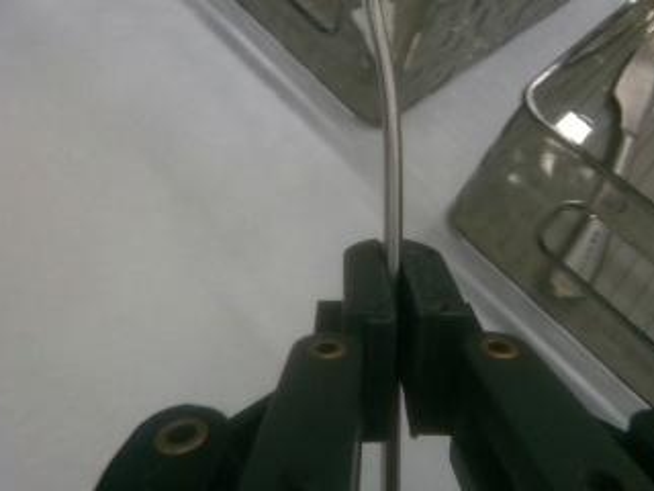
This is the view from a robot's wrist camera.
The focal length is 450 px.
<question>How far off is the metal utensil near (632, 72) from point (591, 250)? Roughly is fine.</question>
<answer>That's roughly 0.18 meters.</answer>
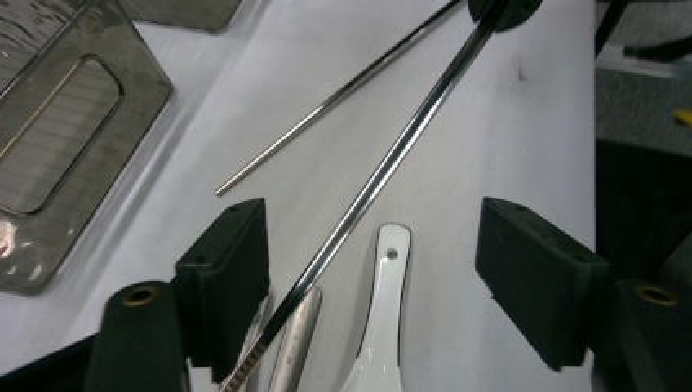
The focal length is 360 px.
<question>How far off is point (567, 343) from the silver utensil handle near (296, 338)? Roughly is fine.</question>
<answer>That's roughly 0.13 meters.</answer>
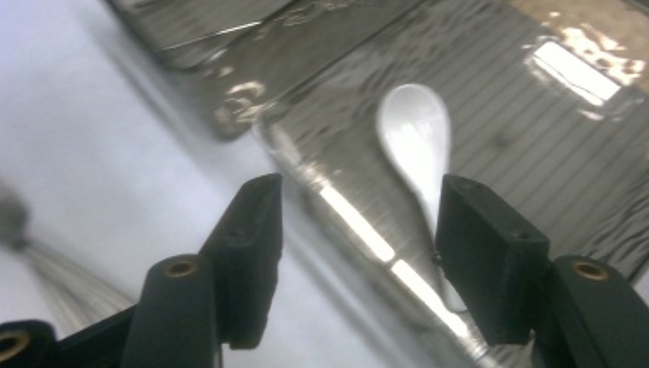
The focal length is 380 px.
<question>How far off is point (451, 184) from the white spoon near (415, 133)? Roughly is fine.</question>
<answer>That's roughly 0.14 meters.</answer>
